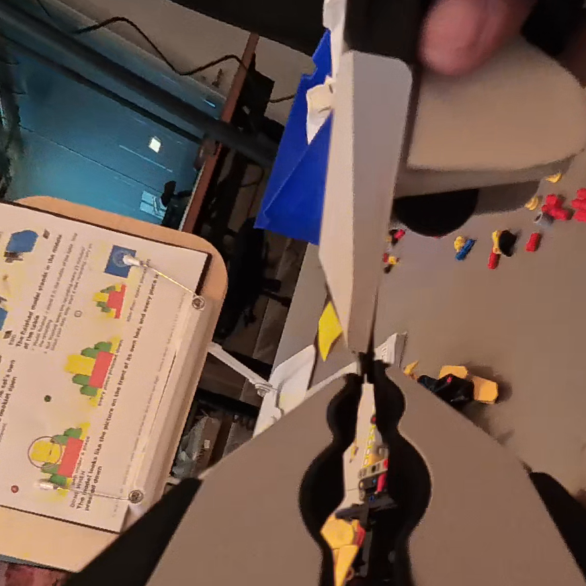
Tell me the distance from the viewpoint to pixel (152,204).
190.6in.
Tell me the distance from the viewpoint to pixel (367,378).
5.6in.
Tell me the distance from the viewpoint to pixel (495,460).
3.6in.
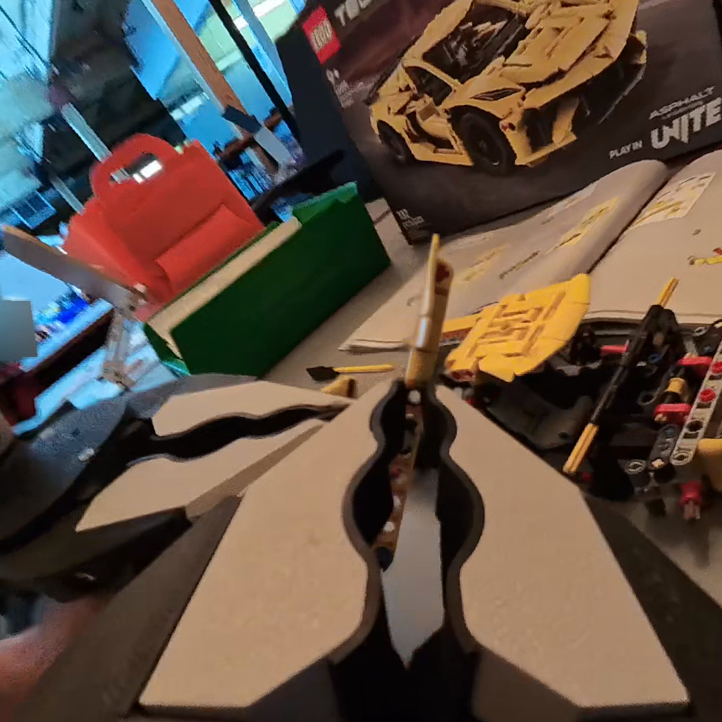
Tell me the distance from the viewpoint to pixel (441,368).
13.6in.
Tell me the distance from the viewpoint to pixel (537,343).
9.1in.
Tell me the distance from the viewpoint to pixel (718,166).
15.0in.
